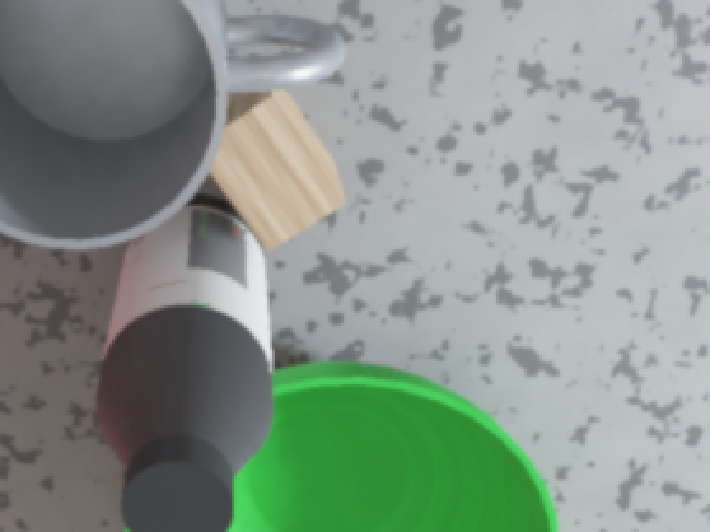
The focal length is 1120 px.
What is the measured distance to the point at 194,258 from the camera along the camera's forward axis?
37.2 cm

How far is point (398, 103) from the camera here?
427 mm

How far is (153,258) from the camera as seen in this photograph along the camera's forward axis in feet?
1.24

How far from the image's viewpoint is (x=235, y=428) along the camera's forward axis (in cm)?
31.1

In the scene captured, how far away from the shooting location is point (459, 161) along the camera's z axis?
439 mm

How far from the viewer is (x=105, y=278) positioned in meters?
0.44

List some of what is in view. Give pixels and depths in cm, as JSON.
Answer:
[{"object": "block", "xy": [276, 166], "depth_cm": 38.4}, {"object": "mug", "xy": [87, 72], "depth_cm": 40.5}, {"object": "bottle", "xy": [187, 375], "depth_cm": 31.2}]

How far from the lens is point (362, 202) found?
44.1 centimetres
